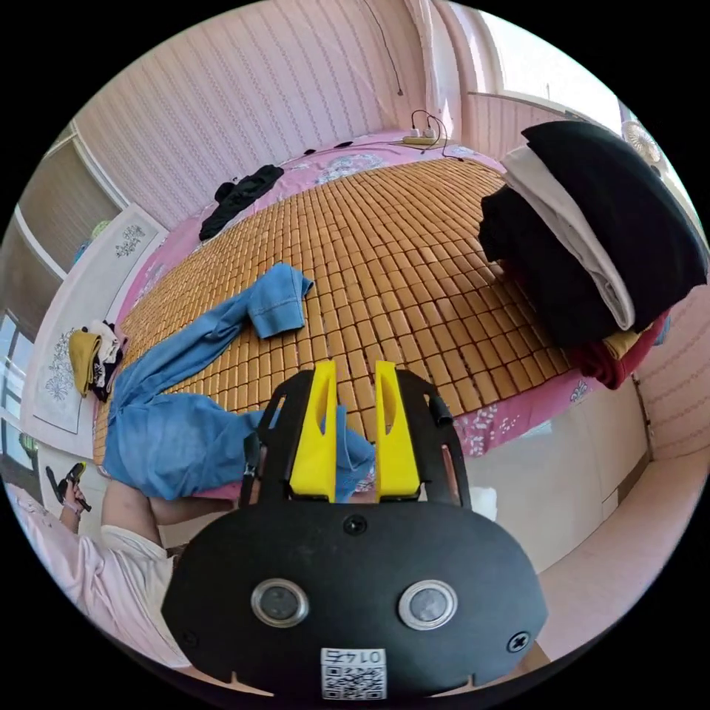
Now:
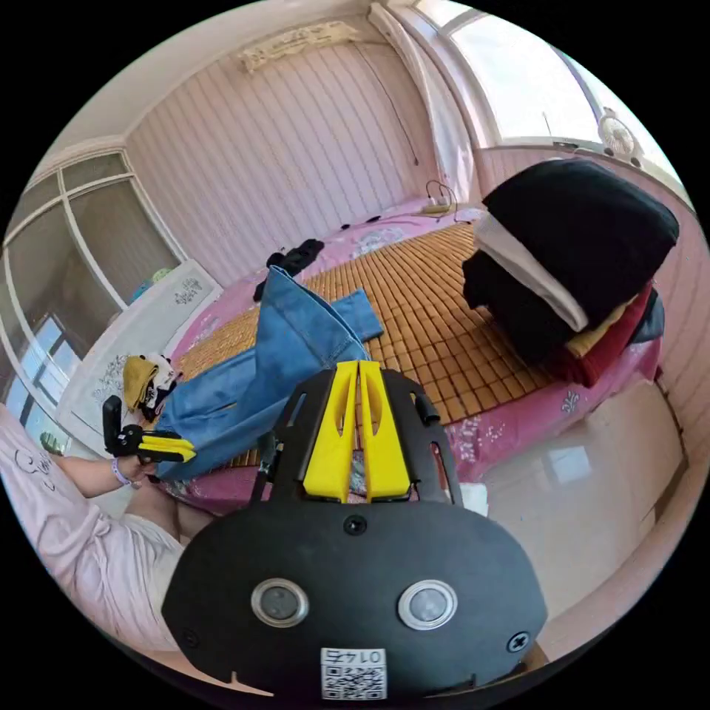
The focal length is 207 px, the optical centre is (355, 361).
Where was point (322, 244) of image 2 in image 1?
[281, 170]
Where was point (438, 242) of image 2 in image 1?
[425, 173]
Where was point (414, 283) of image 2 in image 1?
[401, 217]
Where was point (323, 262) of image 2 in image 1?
[282, 189]
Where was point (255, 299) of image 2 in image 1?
[201, 238]
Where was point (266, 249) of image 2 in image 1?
[216, 181]
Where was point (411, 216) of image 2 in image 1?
[390, 144]
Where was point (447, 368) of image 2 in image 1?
[455, 336]
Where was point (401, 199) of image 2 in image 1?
[378, 128]
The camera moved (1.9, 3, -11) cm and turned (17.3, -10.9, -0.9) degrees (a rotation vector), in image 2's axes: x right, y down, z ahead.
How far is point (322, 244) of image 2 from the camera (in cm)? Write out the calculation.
Same point in image 1: (281, 170)
Lens distortion: too large to triangulate
Depth ≈ 129.3 cm
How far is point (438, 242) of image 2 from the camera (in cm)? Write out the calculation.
Same point in image 1: (425, 173)
Lens distortion: too large to triangulate
Depth ≈ 69.7 cm
